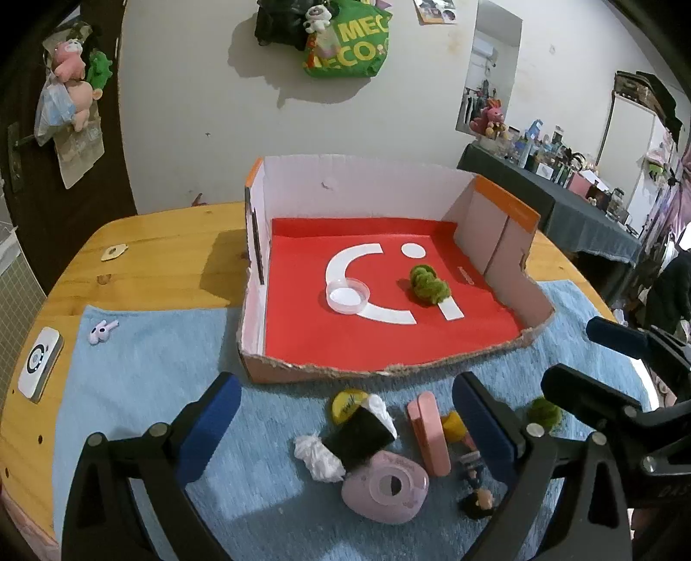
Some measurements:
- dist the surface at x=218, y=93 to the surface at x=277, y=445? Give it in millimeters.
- Around 1342mm, point to point.
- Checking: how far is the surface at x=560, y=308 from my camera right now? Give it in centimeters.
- Estimated at 28.3cm.
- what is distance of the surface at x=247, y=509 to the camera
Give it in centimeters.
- Its depth is about 11.9cm.
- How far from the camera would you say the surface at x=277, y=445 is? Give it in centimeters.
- That's 15.6cm.
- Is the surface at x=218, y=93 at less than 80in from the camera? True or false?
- True.
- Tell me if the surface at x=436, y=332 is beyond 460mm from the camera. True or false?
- False.
